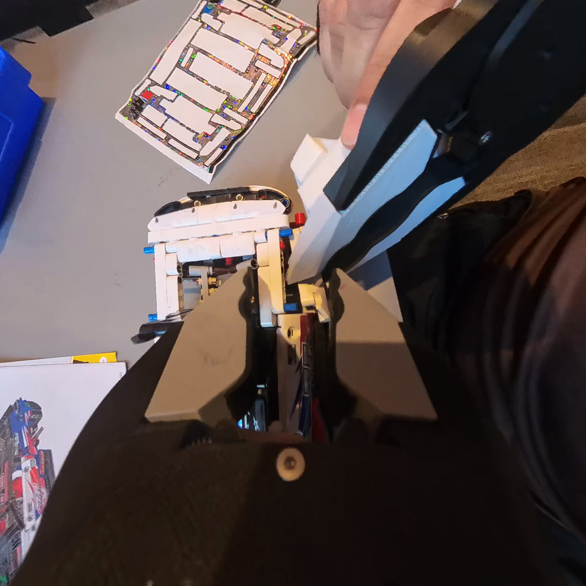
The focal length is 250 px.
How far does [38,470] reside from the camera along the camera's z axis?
0.768 feet

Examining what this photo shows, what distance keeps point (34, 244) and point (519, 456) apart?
52.2 cm

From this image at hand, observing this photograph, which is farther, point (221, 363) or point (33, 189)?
point (33, 189)

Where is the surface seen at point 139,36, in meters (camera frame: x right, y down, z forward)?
(-0.189, -0.315, 0.302)

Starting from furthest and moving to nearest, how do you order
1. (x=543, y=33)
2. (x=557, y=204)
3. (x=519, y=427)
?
1. (x=557, y=204)
2. (x=519, y=427)
3. (x=543, y=33)

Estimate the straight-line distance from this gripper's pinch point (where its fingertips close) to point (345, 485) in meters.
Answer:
0.118

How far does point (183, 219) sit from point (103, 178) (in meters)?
0.192

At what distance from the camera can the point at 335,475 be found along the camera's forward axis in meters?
0.048

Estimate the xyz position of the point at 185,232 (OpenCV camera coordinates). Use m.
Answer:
(-0.075, -0.042, 0.171)

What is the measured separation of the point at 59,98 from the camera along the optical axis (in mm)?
311

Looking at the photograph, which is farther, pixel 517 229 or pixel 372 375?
pixel 517 229

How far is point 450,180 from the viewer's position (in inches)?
4.61

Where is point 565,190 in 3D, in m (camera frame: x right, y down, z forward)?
(0.261, -0.098, 0.235)

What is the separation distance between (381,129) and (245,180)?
193mm

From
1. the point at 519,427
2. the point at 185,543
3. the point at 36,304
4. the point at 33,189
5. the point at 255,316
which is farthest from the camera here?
the point at 33,189

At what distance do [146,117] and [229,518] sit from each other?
37.0 centimetres

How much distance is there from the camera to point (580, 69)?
0.086m

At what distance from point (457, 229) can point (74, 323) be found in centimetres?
42.1

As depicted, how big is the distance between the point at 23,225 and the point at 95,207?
9.9 centimetres

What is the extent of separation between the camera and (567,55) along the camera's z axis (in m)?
0.078

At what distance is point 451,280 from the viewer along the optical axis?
26.9cm

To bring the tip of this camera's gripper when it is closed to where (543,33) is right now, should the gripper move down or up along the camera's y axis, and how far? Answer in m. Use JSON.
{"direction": "up", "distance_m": 0.057}

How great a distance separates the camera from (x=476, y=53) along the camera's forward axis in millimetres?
69

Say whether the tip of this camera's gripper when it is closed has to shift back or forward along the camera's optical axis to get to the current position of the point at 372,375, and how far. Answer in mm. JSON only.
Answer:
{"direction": "back", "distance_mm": 80}

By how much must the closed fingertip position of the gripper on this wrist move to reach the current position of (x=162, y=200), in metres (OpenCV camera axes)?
(-0.138, -0.083, 0.107)

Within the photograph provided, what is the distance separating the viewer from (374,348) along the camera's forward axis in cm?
8.1
